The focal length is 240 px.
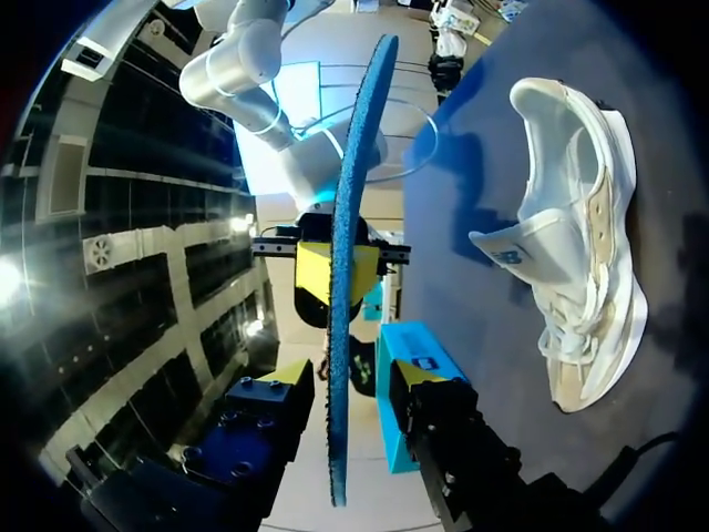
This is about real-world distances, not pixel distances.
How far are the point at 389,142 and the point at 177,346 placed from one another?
186.23 inches

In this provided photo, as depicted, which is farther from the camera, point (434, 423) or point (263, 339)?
point (263, 339)

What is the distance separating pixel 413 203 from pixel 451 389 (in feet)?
2.726

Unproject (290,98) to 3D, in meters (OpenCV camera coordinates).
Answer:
(-0.419, -1.174, 1.227)

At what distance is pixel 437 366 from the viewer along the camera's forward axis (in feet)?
1.547

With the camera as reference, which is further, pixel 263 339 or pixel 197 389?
pixel 263 339

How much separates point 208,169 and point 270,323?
435.1 cm

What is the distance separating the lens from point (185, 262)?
3660 mm

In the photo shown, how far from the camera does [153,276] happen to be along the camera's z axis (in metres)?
2.904

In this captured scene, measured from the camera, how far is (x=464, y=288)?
0.452 meters

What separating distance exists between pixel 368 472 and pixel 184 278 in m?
4.306

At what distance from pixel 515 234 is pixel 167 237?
460.4 centimetres

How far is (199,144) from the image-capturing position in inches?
137.63

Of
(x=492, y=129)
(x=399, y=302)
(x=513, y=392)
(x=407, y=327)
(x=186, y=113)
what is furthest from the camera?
(x=186, y=113)

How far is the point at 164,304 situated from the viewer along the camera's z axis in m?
3.147

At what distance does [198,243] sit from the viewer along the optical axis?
157.23 inches

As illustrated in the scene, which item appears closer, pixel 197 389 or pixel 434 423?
pixel 434 423

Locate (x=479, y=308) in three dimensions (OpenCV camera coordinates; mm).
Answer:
(237, 69, 390)

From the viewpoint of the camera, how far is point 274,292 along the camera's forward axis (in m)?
2.653

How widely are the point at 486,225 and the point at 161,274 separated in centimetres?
448.8

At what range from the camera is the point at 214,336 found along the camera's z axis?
14.659 feet

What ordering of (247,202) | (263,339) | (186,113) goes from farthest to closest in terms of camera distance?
(263,339) > (247,202) > (186,113)

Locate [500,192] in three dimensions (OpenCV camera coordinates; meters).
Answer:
(0.239, -0.128, 0.310)
